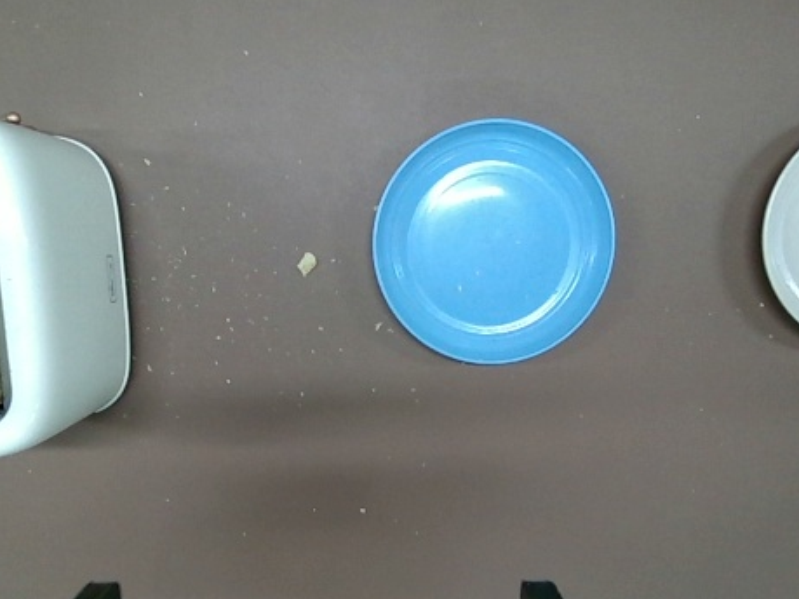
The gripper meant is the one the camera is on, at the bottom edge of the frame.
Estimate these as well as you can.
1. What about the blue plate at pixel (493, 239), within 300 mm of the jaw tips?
no
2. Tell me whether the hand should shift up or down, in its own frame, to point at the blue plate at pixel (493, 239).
up
